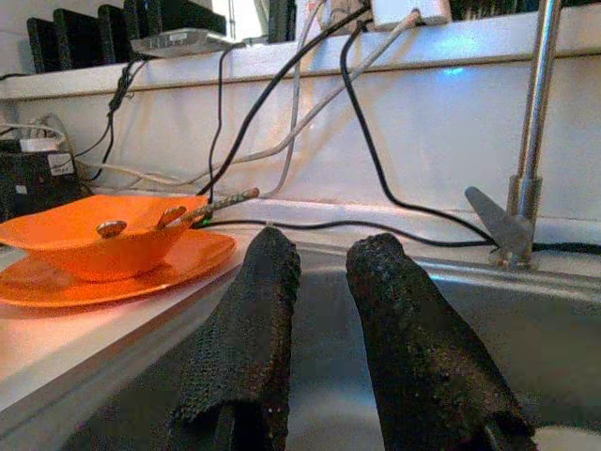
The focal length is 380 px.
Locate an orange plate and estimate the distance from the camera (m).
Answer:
(123, 276), 0.359 m

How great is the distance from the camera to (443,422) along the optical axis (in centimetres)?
5.6

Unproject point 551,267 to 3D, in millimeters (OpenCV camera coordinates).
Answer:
(246, 46, 366)

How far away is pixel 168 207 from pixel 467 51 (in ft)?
1.210

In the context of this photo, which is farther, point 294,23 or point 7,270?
point 294,23

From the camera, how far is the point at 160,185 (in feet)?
1.971

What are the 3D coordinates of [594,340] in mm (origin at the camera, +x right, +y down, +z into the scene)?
(249, 102, 317)

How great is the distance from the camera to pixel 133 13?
2.000ft

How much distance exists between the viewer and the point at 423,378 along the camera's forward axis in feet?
0.202

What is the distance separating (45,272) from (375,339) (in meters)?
0.407

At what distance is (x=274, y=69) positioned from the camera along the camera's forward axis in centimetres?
47.1

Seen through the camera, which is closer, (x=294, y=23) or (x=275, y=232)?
(x=275, y=232)

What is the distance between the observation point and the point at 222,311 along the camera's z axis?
0.070 metres

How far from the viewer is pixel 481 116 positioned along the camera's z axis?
15.91 inches

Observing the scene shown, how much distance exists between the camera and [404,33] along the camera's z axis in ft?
1.298

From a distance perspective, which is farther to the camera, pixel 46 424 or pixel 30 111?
pixel 30 111

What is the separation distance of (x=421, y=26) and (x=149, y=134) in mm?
430

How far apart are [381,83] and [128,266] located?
0.335 metres
